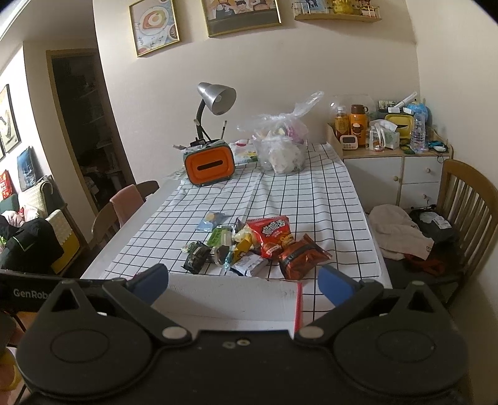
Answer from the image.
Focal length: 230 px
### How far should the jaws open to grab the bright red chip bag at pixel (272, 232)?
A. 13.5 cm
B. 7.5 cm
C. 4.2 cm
B

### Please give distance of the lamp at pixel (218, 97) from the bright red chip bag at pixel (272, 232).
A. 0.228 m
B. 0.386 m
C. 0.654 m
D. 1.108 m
C

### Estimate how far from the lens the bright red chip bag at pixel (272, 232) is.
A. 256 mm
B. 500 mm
B

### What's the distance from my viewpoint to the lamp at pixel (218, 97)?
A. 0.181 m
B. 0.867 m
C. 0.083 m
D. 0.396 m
B

